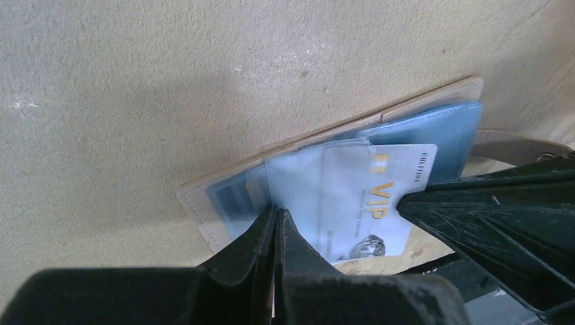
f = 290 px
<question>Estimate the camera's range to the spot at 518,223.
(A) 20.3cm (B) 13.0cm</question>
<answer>B</answer>
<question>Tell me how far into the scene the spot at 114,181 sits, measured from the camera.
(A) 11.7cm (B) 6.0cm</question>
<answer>A</answer>
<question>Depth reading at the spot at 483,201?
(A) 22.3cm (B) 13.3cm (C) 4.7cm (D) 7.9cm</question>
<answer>B</answer>
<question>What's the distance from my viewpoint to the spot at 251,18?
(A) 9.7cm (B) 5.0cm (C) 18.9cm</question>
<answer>A</answer>
